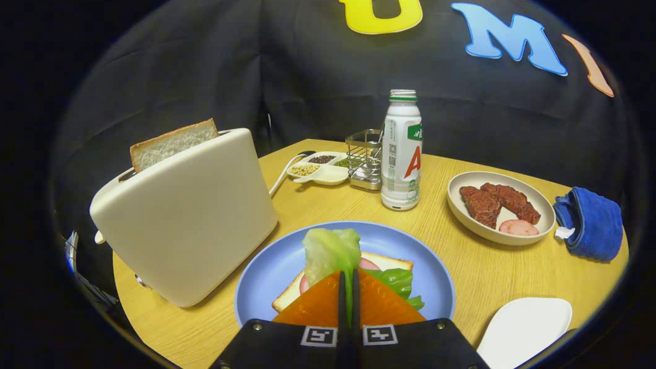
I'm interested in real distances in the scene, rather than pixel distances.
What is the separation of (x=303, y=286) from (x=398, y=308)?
0.112 metres

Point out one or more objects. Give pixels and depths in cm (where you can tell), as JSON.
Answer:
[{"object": "blue plate", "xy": [267, 265], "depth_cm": 21.0}, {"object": "pale green leaf", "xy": [331, 252]}, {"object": "white tray", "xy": [523, 331]}, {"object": "wire holder", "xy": [364, 160]}, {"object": "white bottle", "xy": [402, 151], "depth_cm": 26.2}, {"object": "cream toaster", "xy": [193, 210], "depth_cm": 16.9}]

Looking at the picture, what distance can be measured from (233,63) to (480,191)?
1010 millimetres

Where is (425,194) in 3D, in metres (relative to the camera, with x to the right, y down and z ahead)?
(0.179, 0.020, 0.343)

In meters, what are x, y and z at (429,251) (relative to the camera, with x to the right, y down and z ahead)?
(0.104, 0.080, 0.181)

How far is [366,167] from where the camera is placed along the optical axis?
0.380 metres

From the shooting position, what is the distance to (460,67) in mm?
375

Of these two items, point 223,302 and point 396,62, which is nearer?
point 223,302

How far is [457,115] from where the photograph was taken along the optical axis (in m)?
0.454

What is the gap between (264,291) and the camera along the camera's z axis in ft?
0.607

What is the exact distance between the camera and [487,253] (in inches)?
7.36

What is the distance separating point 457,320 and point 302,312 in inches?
6.31

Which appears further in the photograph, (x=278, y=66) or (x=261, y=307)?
(x=278, y=66)

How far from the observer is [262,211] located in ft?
0.857

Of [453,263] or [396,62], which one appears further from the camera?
[396,62]

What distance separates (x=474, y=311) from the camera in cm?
12.2

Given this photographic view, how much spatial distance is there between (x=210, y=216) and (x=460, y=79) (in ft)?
2.104

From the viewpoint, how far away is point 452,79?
410 millimetres
